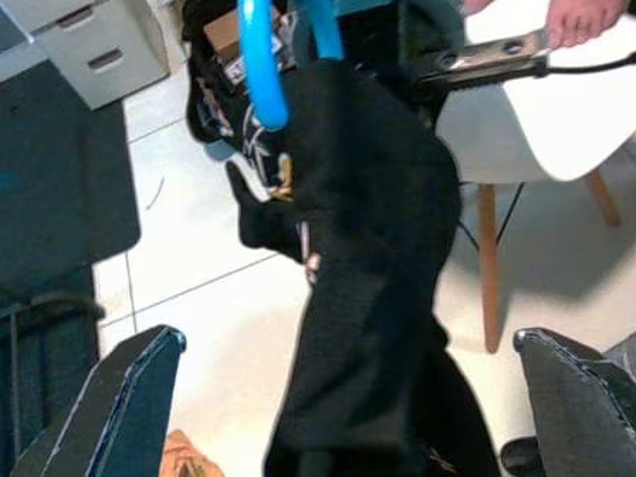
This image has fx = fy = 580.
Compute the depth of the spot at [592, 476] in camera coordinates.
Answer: Roughly 0.082 m
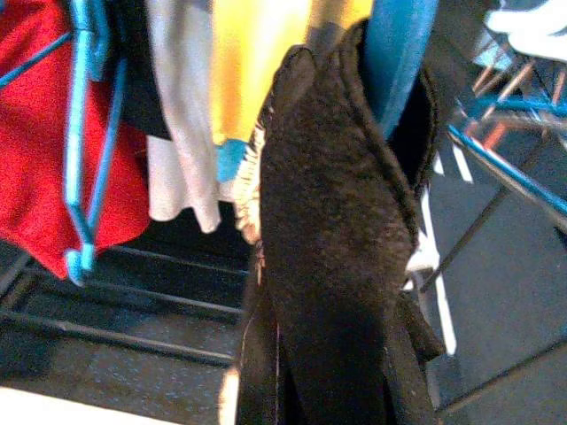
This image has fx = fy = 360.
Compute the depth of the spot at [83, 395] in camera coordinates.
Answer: Roughly 0.715 m
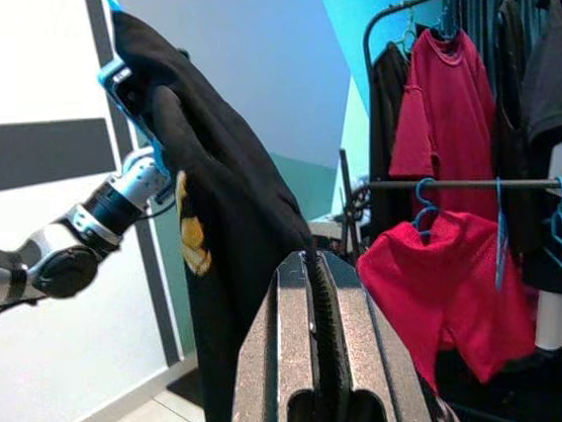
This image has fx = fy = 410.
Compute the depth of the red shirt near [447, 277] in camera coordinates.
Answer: Roughly 0.846 m
